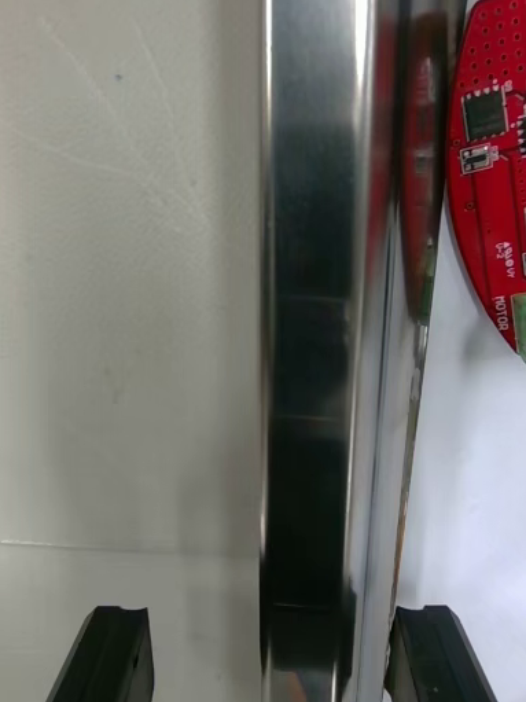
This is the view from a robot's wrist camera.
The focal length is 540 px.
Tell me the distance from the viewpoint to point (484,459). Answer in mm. approx. 98 mm
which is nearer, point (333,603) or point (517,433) point (333,603)
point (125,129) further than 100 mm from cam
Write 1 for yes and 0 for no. 0
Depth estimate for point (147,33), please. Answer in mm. approx. 82 mm
